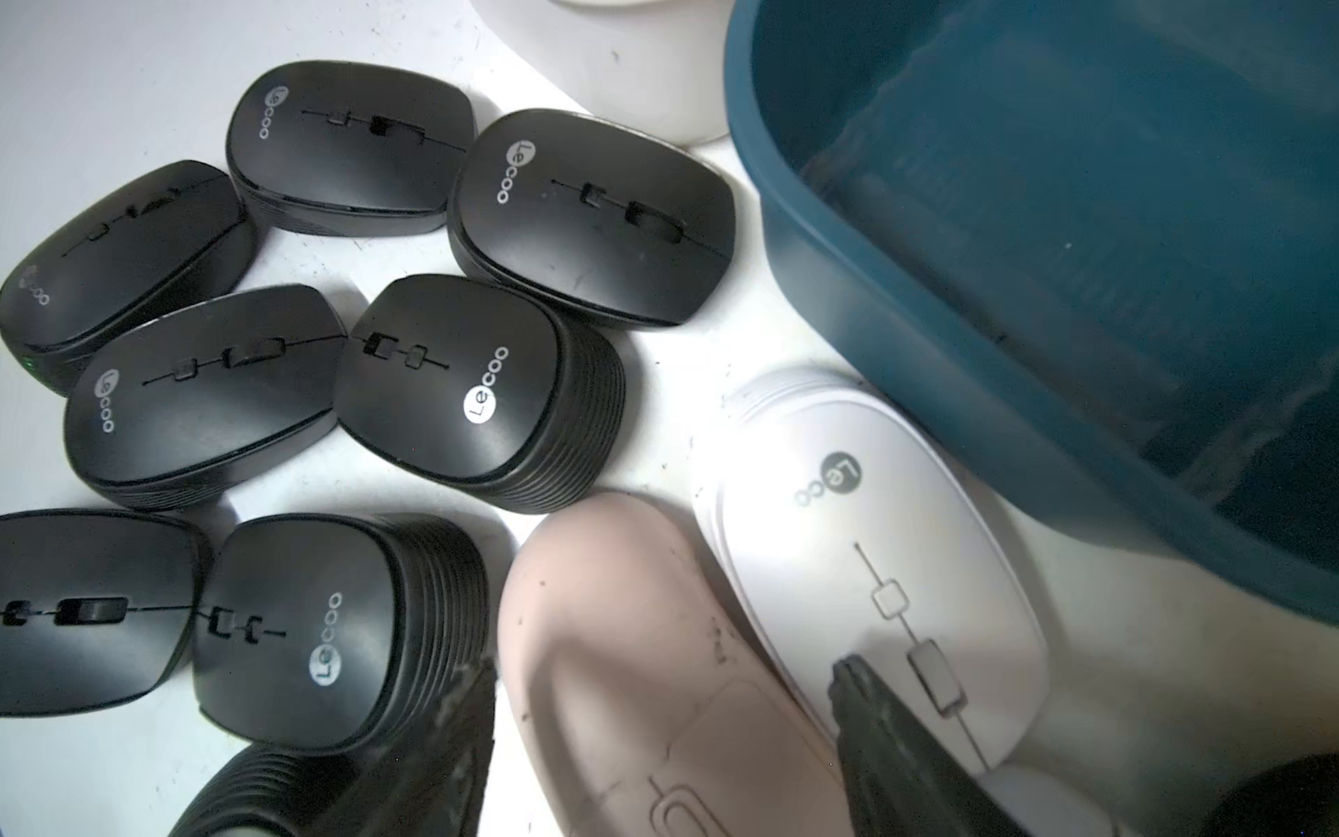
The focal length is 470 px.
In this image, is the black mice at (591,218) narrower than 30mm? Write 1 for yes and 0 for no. 0
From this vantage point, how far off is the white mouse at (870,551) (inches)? 4.1in
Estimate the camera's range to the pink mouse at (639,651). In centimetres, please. 10.4cm
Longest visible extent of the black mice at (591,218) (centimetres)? 8.7cm
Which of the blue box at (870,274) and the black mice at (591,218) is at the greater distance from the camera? the black mice
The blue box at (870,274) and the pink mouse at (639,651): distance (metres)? 0.085m
